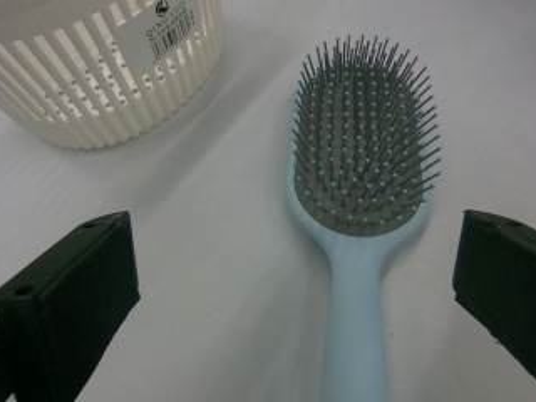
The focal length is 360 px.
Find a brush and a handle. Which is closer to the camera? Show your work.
Brush: at (364, 154), depth ~ 17.4 cm
Handle: at (355, 362), depth ~ 14.5 cm
Depths: 14.5 < 17.4
Answer: handle
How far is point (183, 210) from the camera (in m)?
0.204
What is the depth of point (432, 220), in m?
0.190
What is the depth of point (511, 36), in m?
0.250
